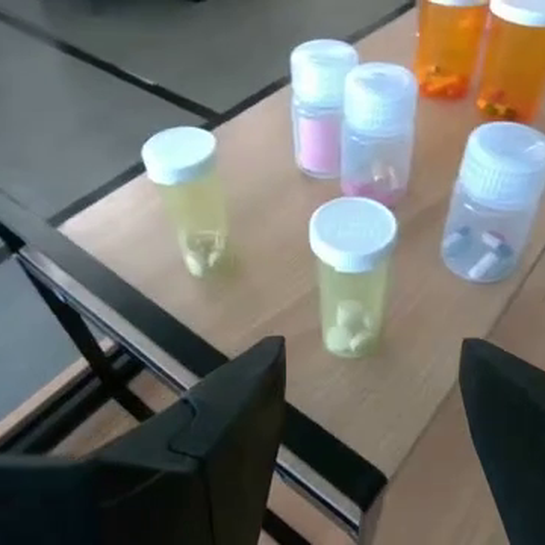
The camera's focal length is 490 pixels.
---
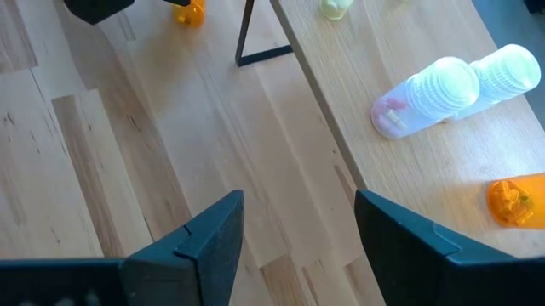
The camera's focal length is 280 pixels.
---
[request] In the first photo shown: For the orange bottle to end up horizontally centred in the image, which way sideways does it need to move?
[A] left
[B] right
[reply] A
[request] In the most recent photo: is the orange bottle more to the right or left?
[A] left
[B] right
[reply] A
